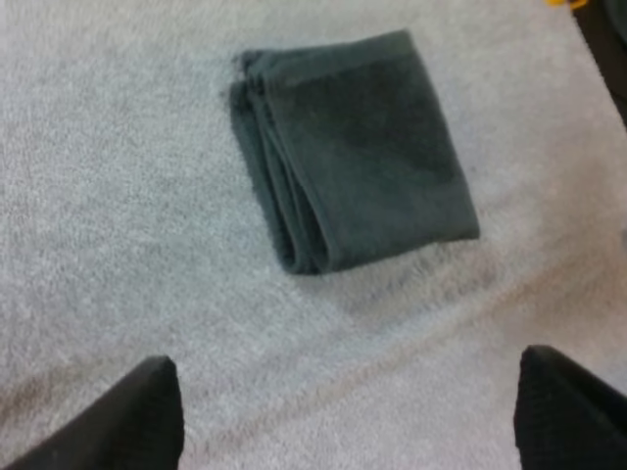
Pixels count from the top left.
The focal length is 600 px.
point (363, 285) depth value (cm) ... 37.4
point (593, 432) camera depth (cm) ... 7.7
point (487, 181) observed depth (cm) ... 46.4
